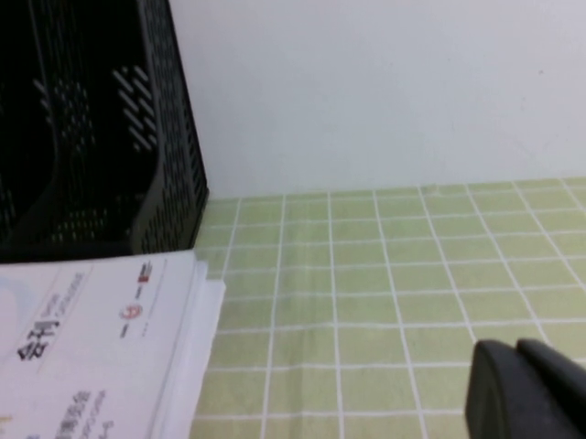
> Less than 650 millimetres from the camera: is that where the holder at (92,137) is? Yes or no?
Yes.
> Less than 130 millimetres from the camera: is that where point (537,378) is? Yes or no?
Yes.
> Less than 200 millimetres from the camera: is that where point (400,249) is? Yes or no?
No.
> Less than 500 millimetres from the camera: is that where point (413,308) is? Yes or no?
Yes.
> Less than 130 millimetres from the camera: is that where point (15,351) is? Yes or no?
No.
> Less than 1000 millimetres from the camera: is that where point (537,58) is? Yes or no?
Yes.
